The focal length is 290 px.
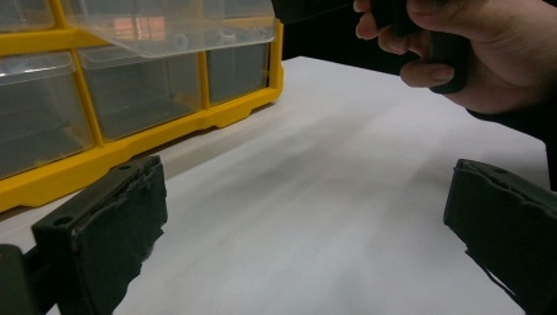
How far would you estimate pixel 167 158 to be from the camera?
0.285 metres

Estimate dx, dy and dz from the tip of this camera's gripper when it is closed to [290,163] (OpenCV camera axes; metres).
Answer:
(0.003, -0.002, 0.178)

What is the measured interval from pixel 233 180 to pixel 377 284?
0.476 ft

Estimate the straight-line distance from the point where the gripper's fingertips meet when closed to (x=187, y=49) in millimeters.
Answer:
119

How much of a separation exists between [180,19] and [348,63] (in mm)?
601

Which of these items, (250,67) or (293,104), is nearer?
(250,67)

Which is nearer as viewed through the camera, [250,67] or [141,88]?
[141,88]

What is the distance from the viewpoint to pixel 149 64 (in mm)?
262

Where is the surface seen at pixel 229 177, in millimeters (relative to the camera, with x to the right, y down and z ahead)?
(-46, 18, 265)

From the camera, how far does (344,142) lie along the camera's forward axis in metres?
0.338

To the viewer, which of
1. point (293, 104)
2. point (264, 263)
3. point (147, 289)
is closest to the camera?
point (147, 289)

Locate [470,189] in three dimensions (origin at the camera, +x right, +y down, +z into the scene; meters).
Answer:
(0.049, 0.008, 0.072)

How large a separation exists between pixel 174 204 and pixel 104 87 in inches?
4.53

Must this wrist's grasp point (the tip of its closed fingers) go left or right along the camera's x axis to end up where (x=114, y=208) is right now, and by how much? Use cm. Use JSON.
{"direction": "left", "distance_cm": 4.7}

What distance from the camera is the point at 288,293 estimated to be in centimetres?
16.9

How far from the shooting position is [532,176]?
11.64 inches

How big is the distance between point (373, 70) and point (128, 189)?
0.695 metres

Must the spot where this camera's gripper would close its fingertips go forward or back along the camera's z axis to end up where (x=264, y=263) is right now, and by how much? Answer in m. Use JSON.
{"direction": "forward", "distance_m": 0.073}

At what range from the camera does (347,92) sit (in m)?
0.495

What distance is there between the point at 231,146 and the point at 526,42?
0.254 meters

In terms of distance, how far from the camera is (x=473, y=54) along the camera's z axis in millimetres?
201

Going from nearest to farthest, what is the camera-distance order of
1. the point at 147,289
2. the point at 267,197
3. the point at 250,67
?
the point at 147,289
the point at 267,197
the point at 250,67

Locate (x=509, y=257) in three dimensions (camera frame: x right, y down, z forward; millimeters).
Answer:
(55, 24, 68)

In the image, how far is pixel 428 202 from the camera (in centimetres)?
24.9

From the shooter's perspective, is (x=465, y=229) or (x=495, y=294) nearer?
(x=465, y=229)

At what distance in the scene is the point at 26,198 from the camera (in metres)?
0.210

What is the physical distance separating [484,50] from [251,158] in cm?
20.8
